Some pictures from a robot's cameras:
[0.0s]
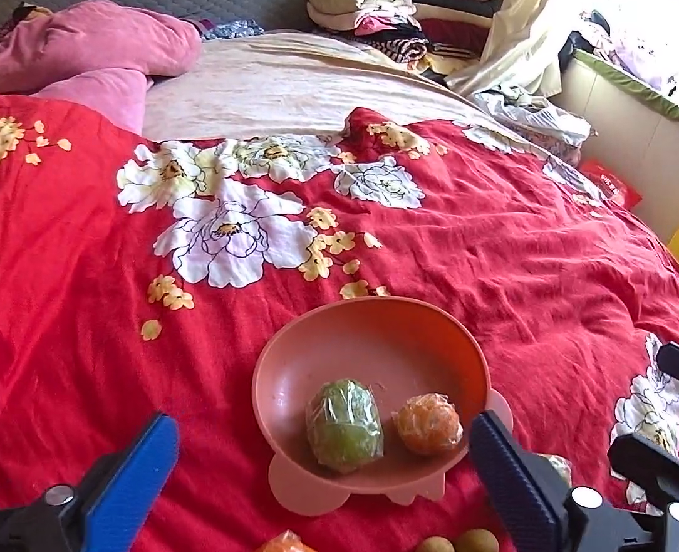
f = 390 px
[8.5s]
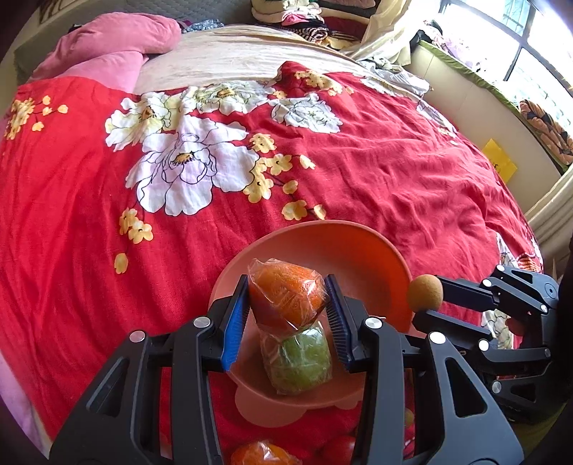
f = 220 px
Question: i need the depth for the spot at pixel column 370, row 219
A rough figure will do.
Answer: Along the camera's viewing axis, the spot at pixel column 370, row 219 is 20 centimeters out.

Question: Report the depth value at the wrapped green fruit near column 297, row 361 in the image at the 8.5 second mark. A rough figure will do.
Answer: The wrapped green fruit near column 297, row 361 in the image at the 8.5 second mark lies at roughly 11 centimeters from the camera.

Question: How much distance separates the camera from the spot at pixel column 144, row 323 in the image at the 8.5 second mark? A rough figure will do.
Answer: The depth of the spot at pixel column 144, row 323 in the image at the 8.5 second mark is 13 centimeters.

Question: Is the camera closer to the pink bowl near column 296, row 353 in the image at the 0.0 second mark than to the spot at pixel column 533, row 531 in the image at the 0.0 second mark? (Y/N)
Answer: N.

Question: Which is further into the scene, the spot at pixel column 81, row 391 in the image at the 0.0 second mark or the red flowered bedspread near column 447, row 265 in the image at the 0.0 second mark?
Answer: Seen from the camera, of the spot at pixel column 81, row 391 in the image at the 0.0 second mark and the red flowered bedspread near column 447, row 265 in the image at the 0.0 second mark the further one is the red flowered bedspread near column 447, row 265 in the image at the 0.0 second mark.

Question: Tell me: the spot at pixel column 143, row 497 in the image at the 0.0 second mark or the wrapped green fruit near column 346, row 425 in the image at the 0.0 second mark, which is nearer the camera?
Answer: Between the spot at pixel column 143, row 497 in the image at the 0.0 second mark and the wrapped green fruit near column 346, row 425 in the image at the 0.0 second mark, the one more in the foreground is the spot at pixel column 143, row 497 in the image at the 0.0 second mark.

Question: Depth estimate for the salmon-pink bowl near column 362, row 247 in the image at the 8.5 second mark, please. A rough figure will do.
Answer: The salmon-pink bowl near column 362, row 247 in the image at the 8.5 second mark has a depth from the camera of 18 centimeters.

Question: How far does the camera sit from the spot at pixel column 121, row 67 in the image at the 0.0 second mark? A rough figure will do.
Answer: The spot at pixel column 121, row 67 in the image at the 0.0 second mark lies at roughly 64 centimeters from the camera.

